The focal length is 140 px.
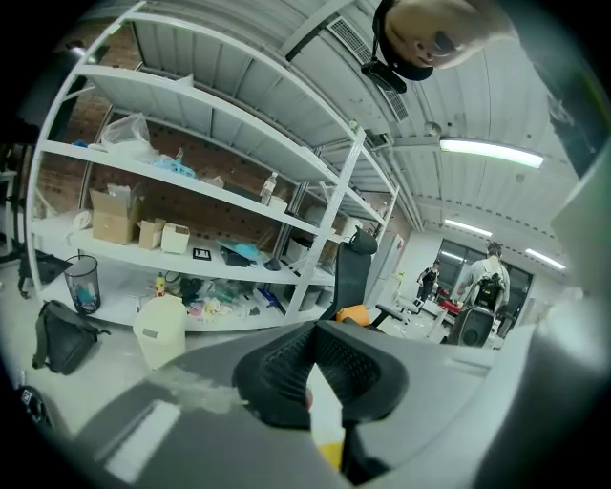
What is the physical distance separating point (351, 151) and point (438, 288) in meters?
4.764

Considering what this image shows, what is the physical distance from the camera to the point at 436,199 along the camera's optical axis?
2474 millimetres

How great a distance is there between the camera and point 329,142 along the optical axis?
116.2 centimetres

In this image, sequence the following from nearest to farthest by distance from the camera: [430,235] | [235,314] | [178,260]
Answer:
[178,260] < [235,314] < [430,235]

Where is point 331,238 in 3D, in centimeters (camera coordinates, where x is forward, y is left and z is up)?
(116.0, -18.6, 7.3)

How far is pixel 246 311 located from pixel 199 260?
0.548 metres

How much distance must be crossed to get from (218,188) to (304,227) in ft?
1.867

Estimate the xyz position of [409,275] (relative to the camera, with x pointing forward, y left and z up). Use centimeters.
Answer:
(395.3, -314.1, -88.9)

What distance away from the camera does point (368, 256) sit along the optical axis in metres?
1.106

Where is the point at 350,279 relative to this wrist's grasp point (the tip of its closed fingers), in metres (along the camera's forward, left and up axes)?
(0.843, -0.279, -0.167)

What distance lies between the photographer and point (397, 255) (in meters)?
2.353

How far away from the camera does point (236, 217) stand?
123.3 centimetres

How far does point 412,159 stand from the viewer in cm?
188.3

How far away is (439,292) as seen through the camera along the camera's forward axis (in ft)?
11.007

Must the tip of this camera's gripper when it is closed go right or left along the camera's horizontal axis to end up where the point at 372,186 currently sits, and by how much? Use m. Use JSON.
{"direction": "right", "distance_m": 0.801}

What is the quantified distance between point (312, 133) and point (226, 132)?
73.8 cm

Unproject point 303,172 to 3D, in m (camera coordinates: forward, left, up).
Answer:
(1.087, 0.046, 0.606)

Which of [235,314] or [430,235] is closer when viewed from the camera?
[235,314]

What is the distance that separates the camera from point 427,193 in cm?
252.0

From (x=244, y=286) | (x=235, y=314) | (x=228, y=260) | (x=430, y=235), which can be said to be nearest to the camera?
(x=228, y=260)

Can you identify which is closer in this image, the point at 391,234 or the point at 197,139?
the point at 197,139

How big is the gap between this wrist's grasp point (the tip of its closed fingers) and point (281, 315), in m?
1.238

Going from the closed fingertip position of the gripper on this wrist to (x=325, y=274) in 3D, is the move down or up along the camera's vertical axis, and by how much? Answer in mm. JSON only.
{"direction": "down", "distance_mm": 227}

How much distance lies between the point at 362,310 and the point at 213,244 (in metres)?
1.261

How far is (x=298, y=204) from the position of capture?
4.862 ft

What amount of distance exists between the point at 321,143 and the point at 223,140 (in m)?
0.875

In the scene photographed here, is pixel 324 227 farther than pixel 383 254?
No
